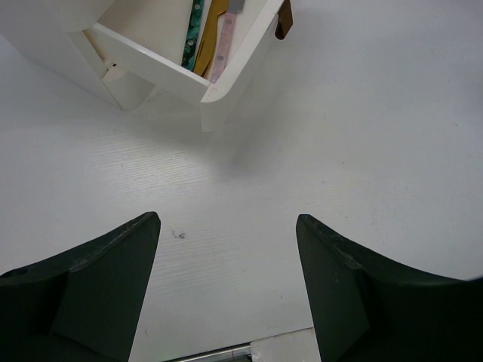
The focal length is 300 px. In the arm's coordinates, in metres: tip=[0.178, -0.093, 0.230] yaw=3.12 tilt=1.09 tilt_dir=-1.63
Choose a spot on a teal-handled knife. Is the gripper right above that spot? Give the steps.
Teal-handled knife: pixel (192, 45)
Going straight down, the gripper lands at: (221, 236)
Error right in the picture ≈ -0.035 m
Error up in the picture ≈ 0.198 m
Picture right, in the arm's axes = (cos(yaw), sin(yaw)) = (cos(3.12), sin(3.12)) = (-1.000, 0.022)
Picture up, in the arm's axes = (-sin(yaw), cos(yaw)) = (-0.022, -1.000)
Move = error right * picture right + error up * picture up = -0.035 * (-1.000, 0.022) + 0.198 * (-0.022, -1.000) = (0.031, -0.199) m
Goal = tip + move = (0.178, -0.093) + (0.031, -0.199) = (0.209, -0.292) m
Length of the move = sqrt(0.031^2 + (-0.199)^2) = 0.201 m
Lined up (within 0.02 m)? 0.201 >= 0.02, so no
